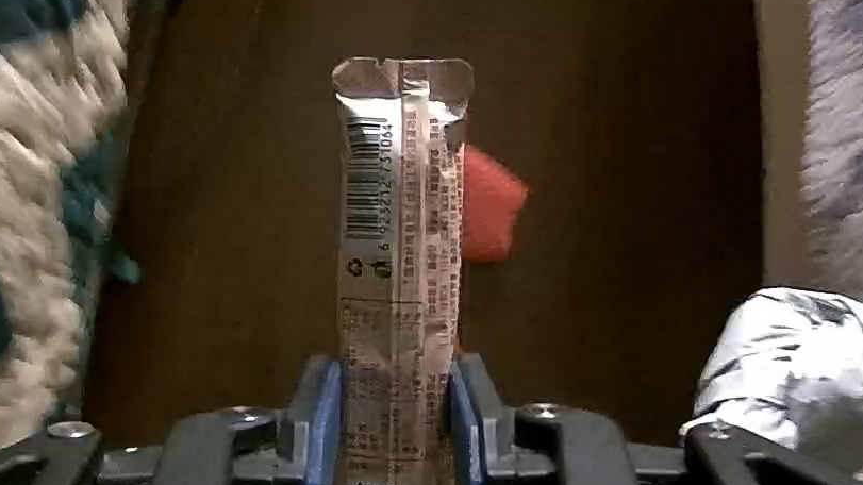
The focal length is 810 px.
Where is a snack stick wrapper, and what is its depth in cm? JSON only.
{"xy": [404, 113], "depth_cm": 15.8}
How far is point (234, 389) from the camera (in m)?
0.623
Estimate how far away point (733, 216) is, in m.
0.742
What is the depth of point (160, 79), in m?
0.671
